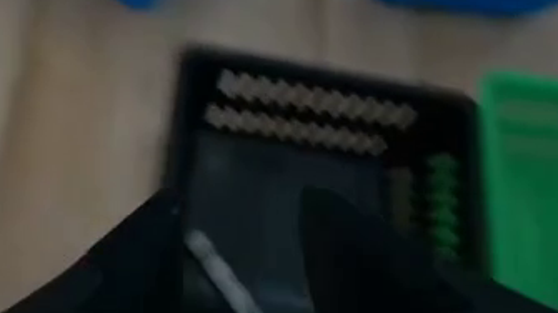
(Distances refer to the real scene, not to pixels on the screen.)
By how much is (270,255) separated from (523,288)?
0.114 m

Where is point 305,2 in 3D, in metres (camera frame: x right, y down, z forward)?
(0.012, -0.076, 0.265)

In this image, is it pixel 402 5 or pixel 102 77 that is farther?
pixel 402 5

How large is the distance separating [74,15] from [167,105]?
0.059 m

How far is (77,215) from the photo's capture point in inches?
8.19

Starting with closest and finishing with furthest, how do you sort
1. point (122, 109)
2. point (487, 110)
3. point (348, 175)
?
1. point (487, 110)
2. point (122, 109)
3. point (348, 175)

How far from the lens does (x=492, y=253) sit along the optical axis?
0.626ft

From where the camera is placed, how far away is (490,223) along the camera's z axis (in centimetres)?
19.3

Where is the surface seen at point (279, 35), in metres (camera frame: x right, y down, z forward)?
(-0.001, -0.057, 0.256)

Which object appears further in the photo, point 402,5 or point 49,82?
point 402,5

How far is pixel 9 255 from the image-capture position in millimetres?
197

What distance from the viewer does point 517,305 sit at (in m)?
0.068

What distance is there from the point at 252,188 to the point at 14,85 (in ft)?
0.361

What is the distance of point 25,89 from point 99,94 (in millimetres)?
31

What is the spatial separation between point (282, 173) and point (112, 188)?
7.3 centimetres

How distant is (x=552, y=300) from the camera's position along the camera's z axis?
0.259 m

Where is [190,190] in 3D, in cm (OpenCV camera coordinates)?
(-3.7, 1.4, 22.3)

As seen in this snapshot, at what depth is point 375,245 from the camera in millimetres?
81

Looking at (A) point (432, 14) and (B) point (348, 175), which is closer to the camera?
(B) point (348, 175)

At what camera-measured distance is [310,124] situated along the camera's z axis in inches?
8.71

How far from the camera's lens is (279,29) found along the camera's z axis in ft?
0.842

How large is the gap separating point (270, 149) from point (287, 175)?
0.014m

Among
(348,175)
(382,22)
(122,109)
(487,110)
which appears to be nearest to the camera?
(487,110)
